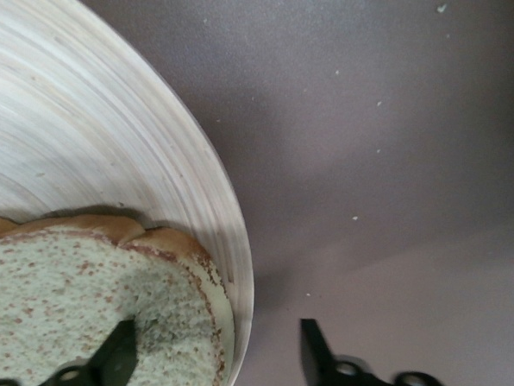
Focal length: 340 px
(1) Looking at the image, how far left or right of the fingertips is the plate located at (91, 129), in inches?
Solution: left by 1.9 inches
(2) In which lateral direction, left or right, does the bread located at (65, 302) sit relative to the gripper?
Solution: left
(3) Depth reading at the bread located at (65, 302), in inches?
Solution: 6.0 inches
